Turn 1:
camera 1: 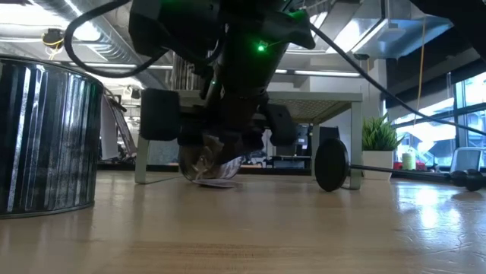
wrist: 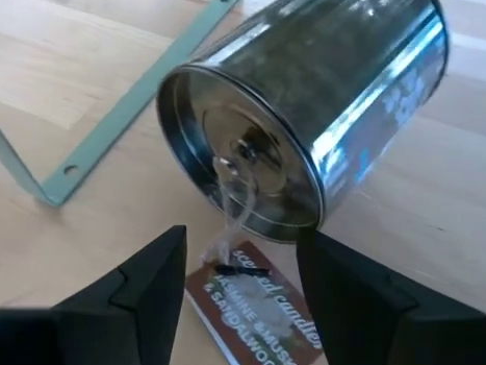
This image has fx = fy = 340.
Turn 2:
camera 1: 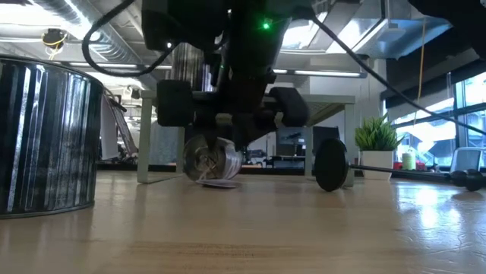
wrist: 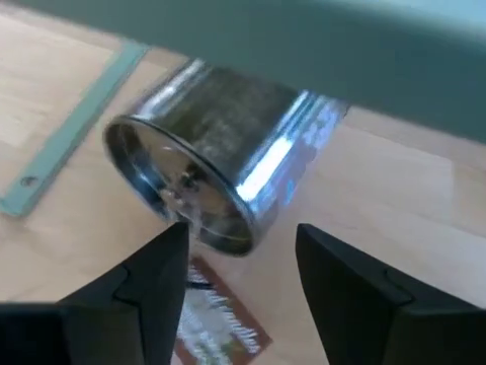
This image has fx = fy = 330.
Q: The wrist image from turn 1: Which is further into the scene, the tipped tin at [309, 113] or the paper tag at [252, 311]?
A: the paper tag
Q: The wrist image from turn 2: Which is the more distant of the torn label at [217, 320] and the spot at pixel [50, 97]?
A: the spot at pixel [50, 97]
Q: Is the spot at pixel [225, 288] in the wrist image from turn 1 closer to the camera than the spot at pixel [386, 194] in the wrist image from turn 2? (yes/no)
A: yes
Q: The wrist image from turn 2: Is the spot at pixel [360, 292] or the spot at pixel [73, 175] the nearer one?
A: the spot at pixel [360, 292]
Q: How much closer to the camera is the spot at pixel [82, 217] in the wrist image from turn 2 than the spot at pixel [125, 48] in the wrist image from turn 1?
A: 53 millimeters
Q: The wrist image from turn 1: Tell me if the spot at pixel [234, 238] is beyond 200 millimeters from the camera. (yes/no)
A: no
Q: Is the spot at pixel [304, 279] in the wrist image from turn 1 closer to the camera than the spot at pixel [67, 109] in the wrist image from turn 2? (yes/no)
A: yes
